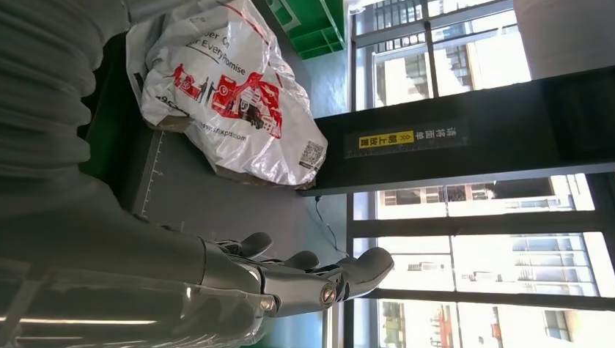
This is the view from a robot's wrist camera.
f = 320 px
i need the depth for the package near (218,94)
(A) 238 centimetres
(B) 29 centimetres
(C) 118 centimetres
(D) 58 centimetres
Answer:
(B) 29 centimetres
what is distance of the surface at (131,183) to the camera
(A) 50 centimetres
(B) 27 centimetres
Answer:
(B) 27 centimetres
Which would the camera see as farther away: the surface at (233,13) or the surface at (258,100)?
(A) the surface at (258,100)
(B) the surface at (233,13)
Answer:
(A) the surface at (258,100)
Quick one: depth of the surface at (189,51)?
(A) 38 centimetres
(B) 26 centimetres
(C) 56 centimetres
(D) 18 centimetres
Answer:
(B) 26 centimetres
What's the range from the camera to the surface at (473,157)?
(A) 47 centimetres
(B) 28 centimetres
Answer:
(A) 47 centimetres
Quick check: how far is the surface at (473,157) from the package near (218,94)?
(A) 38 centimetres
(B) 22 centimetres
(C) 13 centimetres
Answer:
(A) 38 centimetres
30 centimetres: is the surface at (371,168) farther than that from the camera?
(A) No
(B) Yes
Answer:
(B) Yes
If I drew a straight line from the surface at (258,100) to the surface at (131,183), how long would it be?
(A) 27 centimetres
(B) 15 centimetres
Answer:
(B) 15 centimetres
